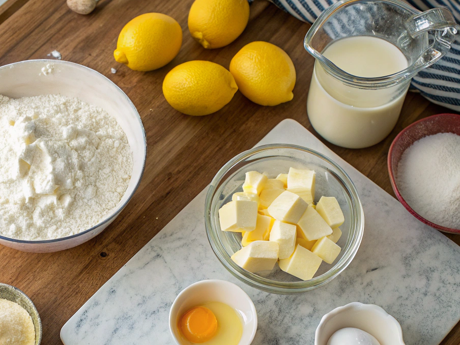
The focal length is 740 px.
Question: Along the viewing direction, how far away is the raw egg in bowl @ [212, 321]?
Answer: It's 0.712m away.

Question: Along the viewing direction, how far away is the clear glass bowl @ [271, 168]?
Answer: It's 0.763m away.

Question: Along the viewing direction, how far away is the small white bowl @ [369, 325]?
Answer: It's 0.714m away.

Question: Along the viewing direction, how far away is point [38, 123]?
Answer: It's 0.723m away.

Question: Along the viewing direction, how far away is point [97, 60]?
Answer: It's 0.816m away.

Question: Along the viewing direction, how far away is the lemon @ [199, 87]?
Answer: It's 0.755m away.

